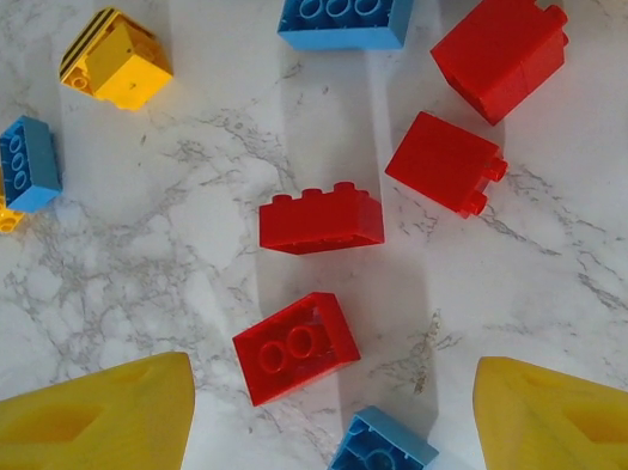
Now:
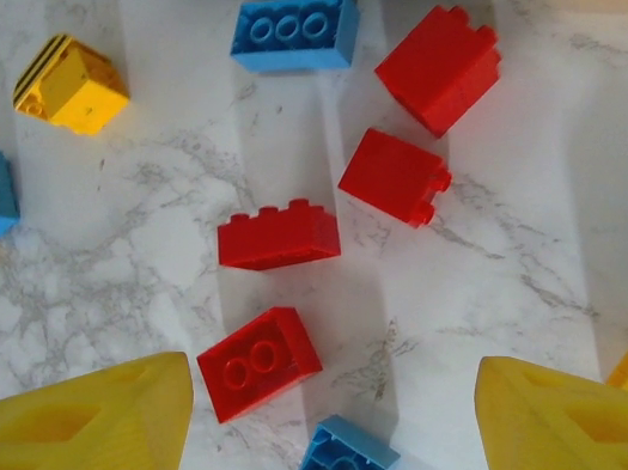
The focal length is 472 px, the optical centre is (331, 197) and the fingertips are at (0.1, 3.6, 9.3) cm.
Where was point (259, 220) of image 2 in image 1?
[302, 202]
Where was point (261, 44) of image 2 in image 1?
[310, 22]
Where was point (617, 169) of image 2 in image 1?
out of view
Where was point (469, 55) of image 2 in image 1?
[534, 37]
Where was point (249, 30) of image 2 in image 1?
[298, 7]
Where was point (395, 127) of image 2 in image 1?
[448, 112]
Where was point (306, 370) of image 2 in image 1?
[344, 358]
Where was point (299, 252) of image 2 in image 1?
[341, 238]
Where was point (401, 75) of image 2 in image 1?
[458, 58]
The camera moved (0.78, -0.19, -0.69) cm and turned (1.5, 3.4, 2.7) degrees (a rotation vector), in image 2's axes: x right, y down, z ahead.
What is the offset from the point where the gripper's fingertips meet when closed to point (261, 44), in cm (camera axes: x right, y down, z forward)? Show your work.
In image 1: (310, 22)
Lens distortion: small
With the camera's turn undone = (310, 22) rotated by (-1.5, -3.4, -2.7) degrees = (274, 37)
Disparity in x = 274 - 261 = 13 px
Pixels from centre = 274 - 331 = -57 px
Depth = (focal length · move right - pixels from centre · move ahead) / disparity = (472 · 0.78 - (-57) · (-0.69)) / 13 = (368.16 - 39.33) / 13 = 328.83 / 13 = 25.3 cm
Right of the camera = (x - centre x) · depth / focal length = (261 - 331) · 25.3 / 472 = -3.8 cm
Down from the camera = (y - centre y) · depth / focal length = (44 - 197) · 25.3 / 472 = -8.2 cm
From the fingertips = (right, down, depth) - fingertips = (-3.8, -8.2, 25.3) - (0.1, 3.6, 9.3) = (-3.9, -11.8, 16.0) cm
If I closed now, would that point be between the fingertips? no
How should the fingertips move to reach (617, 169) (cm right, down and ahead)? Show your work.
In image 1: out of view, so can't triangulate
Depth by eye ≈ 18.2 cm
Right of the camera ≈ 11.2 cm
Down from the camera ≈ -1.1 cm
From the fingertips = (right, down, depth) - fingertips = (11.2, -1.1, 18.2) - (0.1, 3.6, 9.3) = (11.1, -4.7, 8.9) cm
If I closed now, would that point be between the fingertips? no
